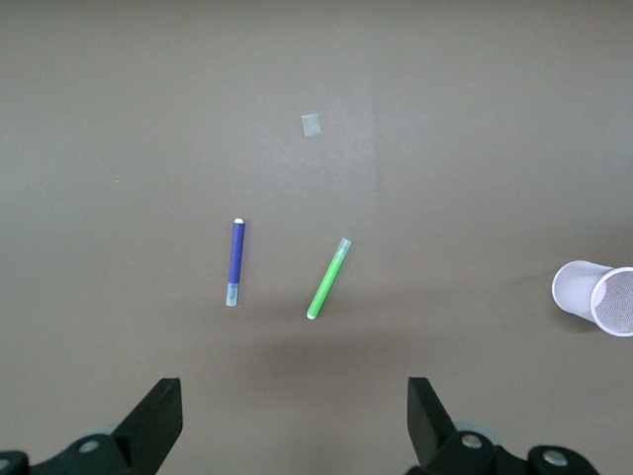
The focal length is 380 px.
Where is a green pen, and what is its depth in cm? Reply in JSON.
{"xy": [330, 274], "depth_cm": 57.3}
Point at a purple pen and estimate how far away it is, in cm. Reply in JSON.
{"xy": [238, 225], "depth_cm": 56.6}
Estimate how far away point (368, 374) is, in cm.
59.3
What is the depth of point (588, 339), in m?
0.582
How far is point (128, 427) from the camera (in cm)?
11.6
